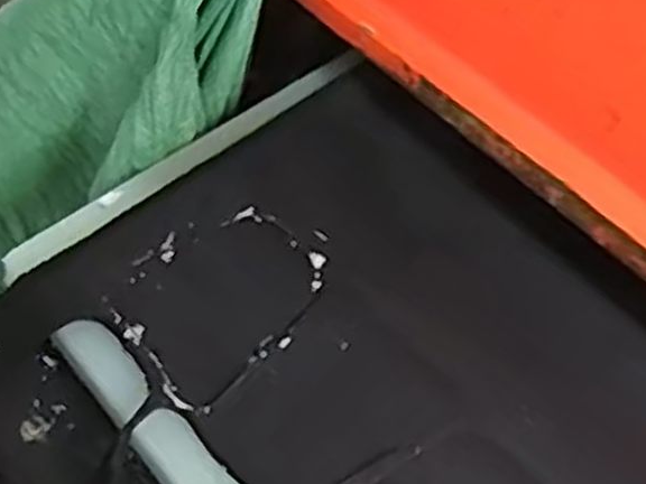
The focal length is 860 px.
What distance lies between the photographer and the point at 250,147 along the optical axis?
641 mm

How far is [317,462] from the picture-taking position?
0.53 m

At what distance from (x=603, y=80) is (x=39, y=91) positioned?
39.2 centimetres

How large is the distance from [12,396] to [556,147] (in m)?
0.39

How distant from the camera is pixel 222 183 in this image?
0.62 m

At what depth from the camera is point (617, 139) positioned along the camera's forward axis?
0.59m

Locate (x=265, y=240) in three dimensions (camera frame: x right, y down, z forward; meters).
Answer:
(-0.042, -0.001, 0.609)

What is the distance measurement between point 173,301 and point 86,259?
0.214 feet

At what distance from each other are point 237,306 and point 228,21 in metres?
0.23

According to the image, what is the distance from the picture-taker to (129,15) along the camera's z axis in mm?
615

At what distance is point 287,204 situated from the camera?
0.62 metres

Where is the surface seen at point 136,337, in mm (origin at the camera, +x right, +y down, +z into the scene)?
(-119, 62, 543)

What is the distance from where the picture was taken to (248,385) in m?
0.55

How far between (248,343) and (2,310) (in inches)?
6.48

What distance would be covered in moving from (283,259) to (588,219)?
0.20 m

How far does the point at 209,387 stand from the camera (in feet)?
1.77

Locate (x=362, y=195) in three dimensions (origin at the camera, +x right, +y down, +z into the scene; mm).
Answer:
(25, -33, 632)

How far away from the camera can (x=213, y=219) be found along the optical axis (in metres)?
0.60
